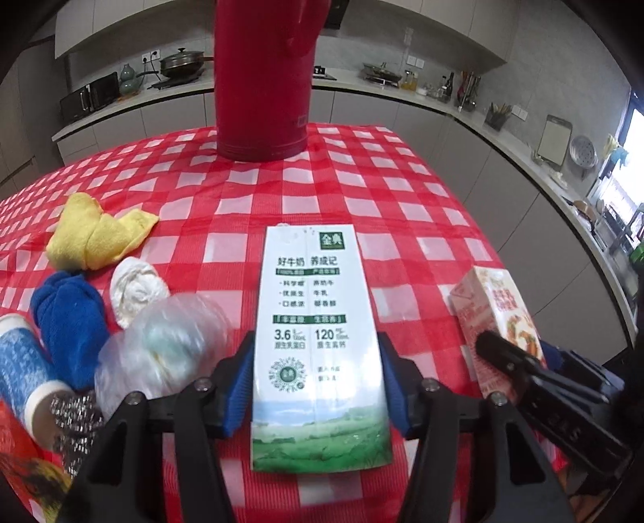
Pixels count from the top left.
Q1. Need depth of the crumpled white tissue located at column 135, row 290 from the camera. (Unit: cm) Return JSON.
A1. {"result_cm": 12.8}

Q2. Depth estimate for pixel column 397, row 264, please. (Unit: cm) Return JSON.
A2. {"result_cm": 19.8}

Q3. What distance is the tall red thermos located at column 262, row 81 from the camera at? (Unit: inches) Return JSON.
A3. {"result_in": 8.1}

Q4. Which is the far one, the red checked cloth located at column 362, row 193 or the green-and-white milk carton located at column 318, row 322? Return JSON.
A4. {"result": "red checked cloth"}

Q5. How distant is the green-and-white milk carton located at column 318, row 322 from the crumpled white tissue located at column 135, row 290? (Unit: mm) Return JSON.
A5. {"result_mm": 118}

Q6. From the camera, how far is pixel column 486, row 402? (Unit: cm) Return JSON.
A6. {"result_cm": 6.4}

